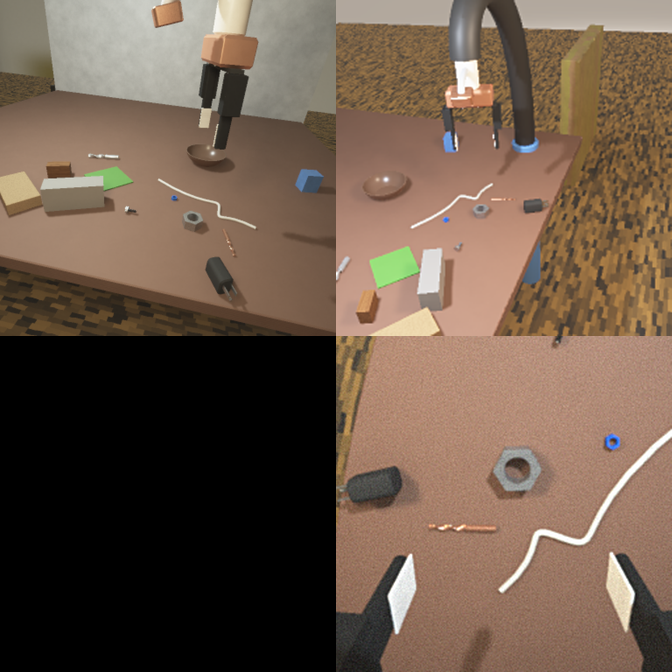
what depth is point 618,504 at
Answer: 378 millimetres.
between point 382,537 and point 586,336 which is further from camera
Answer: Point 382,537.
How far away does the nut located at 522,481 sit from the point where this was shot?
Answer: 356 millimetres.
